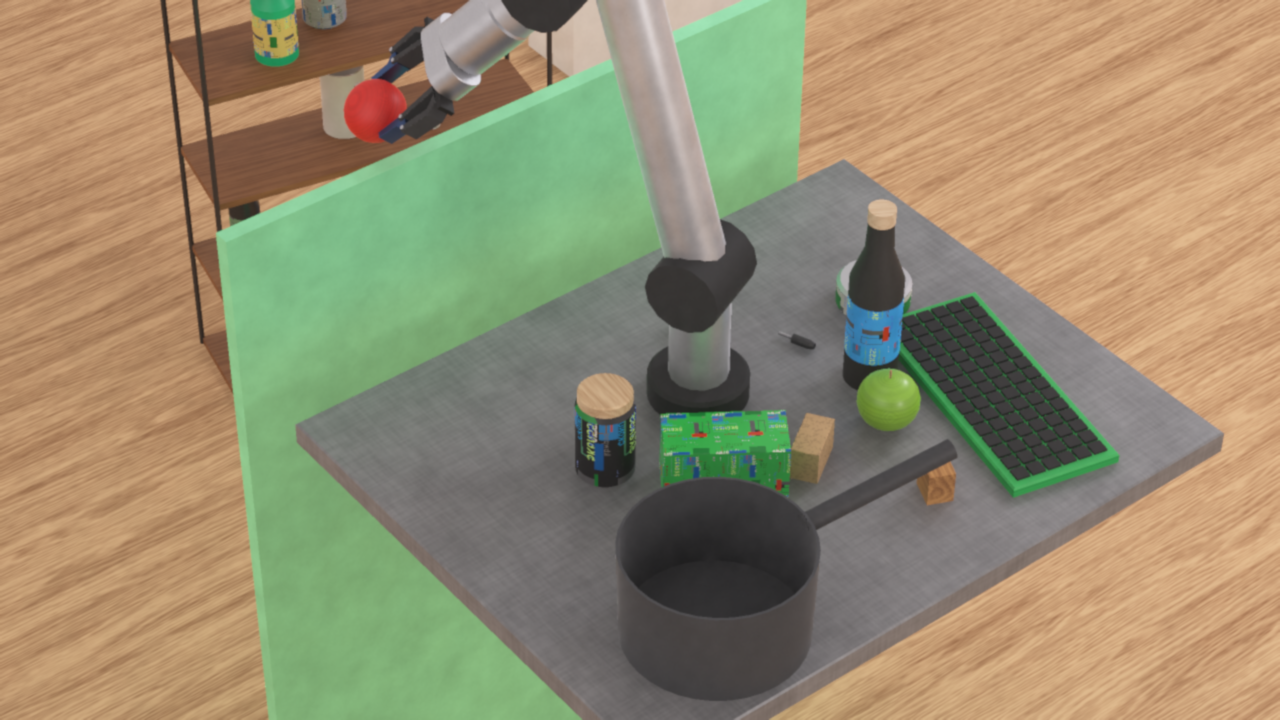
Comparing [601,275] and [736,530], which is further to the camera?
[601,275]

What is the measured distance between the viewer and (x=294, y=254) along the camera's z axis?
3180mm

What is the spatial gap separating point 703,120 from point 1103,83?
193.5cm

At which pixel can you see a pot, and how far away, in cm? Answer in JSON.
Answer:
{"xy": [730, 574], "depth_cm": 300.7}

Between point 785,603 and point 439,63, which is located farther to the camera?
point 439,63

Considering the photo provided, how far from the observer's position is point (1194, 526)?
4.41m

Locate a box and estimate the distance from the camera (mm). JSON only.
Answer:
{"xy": [811, 448], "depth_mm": 3097}

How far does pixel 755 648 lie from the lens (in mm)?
2839

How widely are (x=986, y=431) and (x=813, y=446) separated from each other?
0.644 ft

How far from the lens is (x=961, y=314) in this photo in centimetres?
330.3

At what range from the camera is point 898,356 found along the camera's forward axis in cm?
322.1

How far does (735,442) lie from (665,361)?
0.19 meters

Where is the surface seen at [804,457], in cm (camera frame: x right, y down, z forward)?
(17.2, 10.2, 309.6)

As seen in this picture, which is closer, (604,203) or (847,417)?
(847,417)

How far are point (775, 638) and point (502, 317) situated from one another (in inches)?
29.39

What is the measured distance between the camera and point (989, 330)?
3282 millimetres

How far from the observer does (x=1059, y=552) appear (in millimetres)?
4361

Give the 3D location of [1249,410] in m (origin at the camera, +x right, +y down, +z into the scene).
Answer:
(0.948, 0.079, 4.604)

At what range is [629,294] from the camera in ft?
11.00
